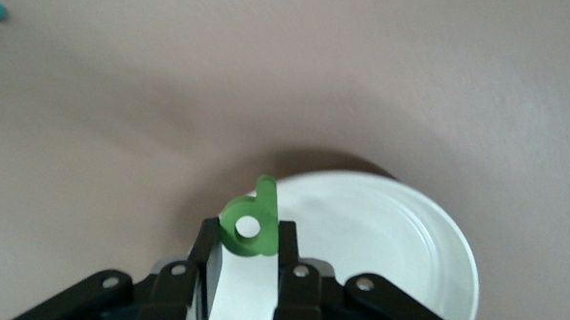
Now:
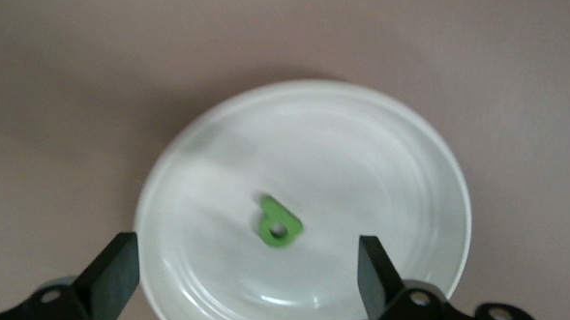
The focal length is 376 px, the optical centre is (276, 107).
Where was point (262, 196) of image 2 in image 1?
hidden
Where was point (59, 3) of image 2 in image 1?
[112, 89]
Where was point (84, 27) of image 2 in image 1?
[134, 110]
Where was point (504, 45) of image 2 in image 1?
[515, 131]
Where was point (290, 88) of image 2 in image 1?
[320, 174]
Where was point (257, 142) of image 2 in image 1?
[287, 214]
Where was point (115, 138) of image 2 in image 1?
[158, 206]
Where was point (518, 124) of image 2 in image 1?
[525, 199]
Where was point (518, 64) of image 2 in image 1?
[527, 147]
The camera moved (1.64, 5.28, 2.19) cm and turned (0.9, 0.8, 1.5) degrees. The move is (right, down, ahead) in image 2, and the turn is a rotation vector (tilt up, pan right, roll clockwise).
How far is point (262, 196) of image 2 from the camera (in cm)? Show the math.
In image 1: hidden, so can't triangulate
Depth by eye ≈ 23.2 cm
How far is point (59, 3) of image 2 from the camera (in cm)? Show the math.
In image 1: (112, 89)
Lens distortion: small
With the camera's turn undone = (112, 89) rotated by (-0.9, -0.8, -1.5) degrees = (105, 99)
Parallax in y = 99 - 3 = 96 px
Pixels from centre = 99 - 107 = -8 px
Depth = (focal length × move down - pixels from centre × move ahead) / parallax = (376 × 5.28 - (-8) × 2.19) / 96 = (1985.28 - (-17.52)) / 96 = 2002.8 / 96 = 20.9 cm
